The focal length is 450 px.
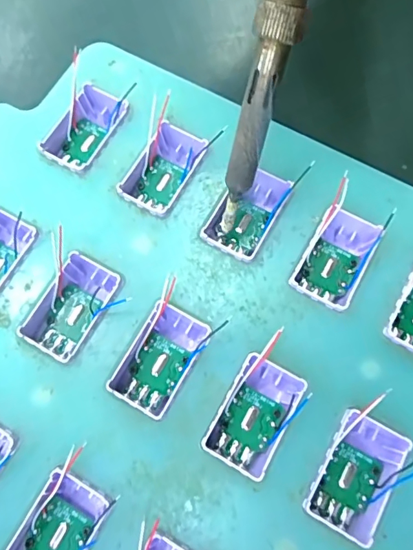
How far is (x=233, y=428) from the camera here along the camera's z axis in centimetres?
13.6

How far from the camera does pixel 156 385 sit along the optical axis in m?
0.14

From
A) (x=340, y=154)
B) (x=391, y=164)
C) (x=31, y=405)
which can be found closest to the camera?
(x=31, y=405)

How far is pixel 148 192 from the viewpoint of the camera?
160mm

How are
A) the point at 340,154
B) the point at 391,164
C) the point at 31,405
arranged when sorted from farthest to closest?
the point at 391,164 → the point at 340,154 → the point at 31,405

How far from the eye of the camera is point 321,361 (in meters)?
0.14

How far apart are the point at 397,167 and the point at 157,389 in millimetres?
132

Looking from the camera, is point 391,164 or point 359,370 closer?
point 359,370

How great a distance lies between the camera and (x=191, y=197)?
0.495 ft

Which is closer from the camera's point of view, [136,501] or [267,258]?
[136,501]

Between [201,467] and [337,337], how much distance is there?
0.06 metres

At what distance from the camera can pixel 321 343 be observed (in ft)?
0.45

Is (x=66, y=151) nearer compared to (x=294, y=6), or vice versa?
(x=294, y=6)

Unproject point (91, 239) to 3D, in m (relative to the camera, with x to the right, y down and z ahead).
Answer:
(-0.037, -0.011, 0.147)

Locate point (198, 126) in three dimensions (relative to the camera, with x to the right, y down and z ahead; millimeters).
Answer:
(-3, -52, 159)

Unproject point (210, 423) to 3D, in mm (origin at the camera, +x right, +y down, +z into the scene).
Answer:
(1, 42, 129)

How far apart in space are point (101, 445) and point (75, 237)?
6.5 cm

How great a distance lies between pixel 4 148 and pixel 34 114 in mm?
16

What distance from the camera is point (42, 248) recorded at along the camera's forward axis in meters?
0.14

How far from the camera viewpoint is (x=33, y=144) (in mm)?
156

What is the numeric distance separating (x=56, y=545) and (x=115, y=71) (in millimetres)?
156

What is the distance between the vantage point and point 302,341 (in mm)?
137
